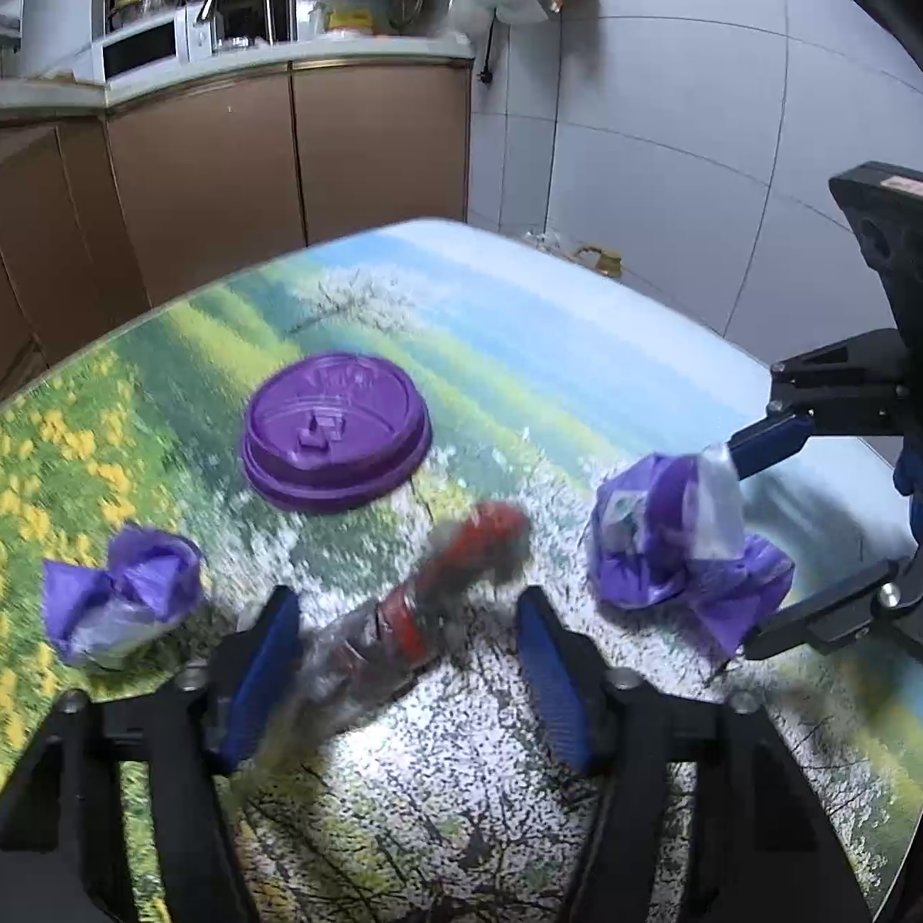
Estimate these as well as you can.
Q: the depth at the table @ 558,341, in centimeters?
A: 24.6 cm
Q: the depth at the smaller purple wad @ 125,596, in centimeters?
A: 10.3 cm
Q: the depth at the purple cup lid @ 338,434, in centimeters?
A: 16.5 cm
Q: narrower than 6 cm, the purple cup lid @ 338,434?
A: Nope
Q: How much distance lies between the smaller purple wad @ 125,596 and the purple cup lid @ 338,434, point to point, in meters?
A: 0.097 m
